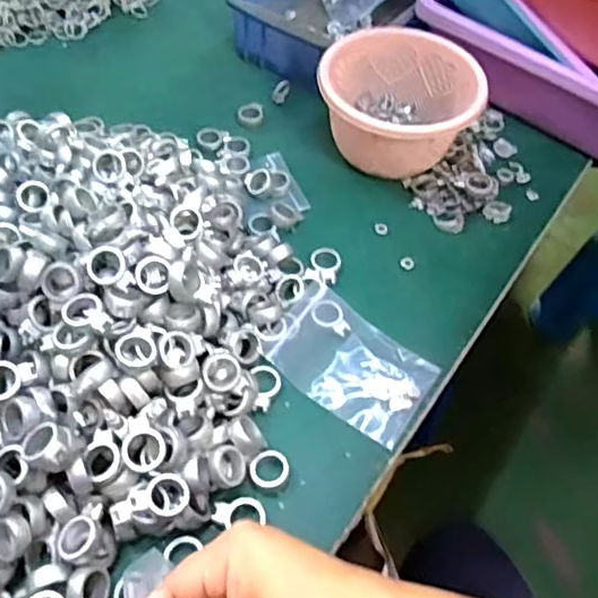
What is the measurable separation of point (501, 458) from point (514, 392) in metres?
0.13

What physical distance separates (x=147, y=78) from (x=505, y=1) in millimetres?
374

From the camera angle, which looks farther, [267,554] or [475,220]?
[475,220]

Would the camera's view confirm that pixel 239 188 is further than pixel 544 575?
No

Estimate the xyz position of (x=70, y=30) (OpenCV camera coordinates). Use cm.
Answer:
(-26.3, -31.0, 71.3)

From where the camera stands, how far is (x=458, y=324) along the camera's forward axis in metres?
0.51

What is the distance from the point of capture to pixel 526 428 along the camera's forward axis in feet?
4.08

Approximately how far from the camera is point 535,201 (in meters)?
0.61

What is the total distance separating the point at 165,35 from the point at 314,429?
1.669 ft

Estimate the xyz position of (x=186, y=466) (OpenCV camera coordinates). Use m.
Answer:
(-0.070, 0.103, 0.394)

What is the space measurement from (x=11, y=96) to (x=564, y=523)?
1133mm

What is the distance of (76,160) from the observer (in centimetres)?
48.7

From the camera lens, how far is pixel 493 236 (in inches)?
22.80

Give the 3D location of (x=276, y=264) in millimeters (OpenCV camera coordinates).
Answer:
(-19, -29, 527)

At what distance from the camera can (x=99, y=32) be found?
0.72 meters

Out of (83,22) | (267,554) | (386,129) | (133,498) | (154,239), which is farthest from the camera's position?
(83,22)

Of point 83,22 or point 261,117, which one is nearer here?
point 261,117

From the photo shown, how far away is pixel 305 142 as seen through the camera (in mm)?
650

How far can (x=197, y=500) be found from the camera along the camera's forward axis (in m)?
0.40

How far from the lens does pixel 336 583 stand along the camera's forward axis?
277 mm

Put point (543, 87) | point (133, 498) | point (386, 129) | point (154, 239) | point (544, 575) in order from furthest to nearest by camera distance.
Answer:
1. point (544, 575)
2. point (543, 87)
3. point (386, 129)
4. point (154, 239)
5. point (133, 498)

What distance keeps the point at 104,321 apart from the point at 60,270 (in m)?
0.05

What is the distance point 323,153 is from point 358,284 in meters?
0.18
